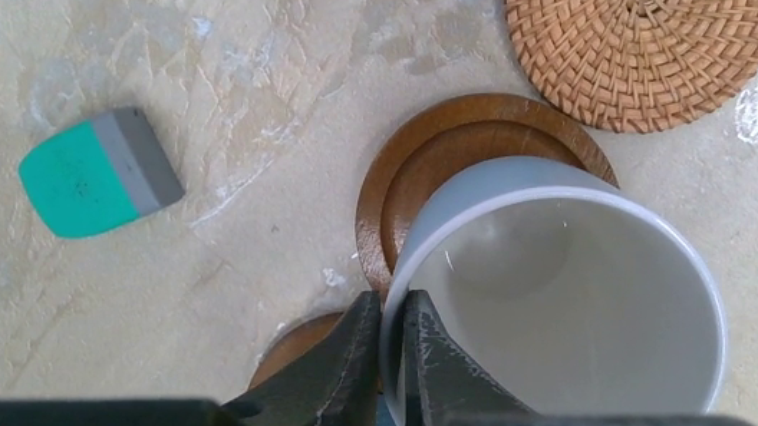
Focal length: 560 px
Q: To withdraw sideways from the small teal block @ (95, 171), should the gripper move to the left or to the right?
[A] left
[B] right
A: B
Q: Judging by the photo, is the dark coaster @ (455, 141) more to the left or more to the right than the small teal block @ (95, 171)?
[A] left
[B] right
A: B
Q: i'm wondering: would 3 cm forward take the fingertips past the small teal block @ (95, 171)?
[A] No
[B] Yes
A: A
